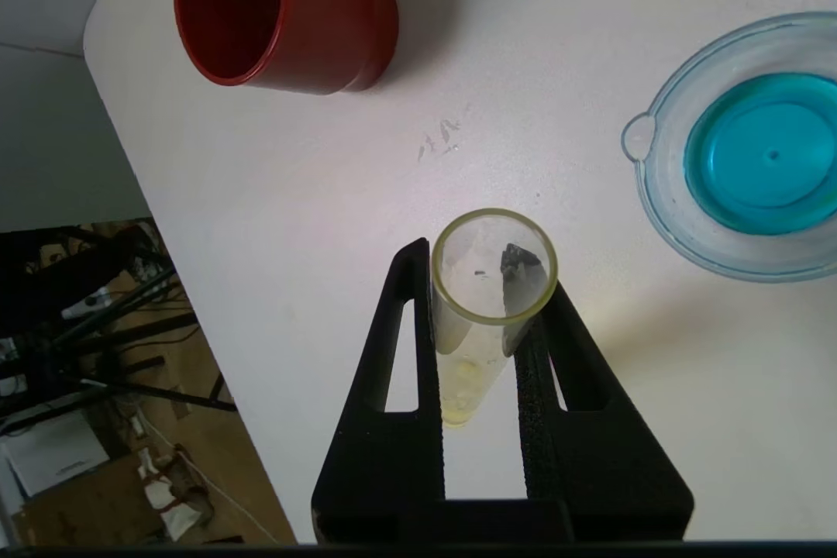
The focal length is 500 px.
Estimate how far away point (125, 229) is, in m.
1.855
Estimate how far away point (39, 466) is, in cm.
211.4
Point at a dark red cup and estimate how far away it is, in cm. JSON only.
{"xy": [286, 39], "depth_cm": 22.0}
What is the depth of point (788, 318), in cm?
20.9
